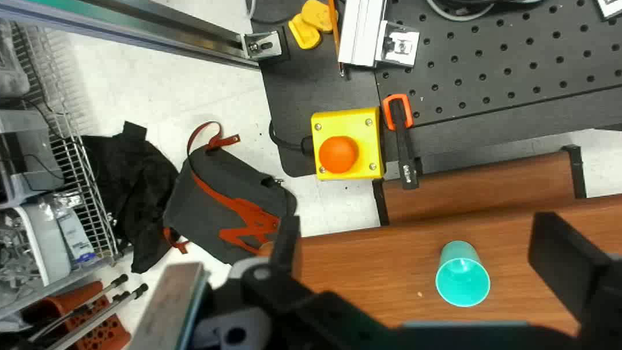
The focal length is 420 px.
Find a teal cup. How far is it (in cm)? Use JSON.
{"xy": [463, 278], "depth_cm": 41.0}
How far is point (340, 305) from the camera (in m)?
0.093
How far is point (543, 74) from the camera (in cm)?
44.0
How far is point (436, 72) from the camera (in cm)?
46.6
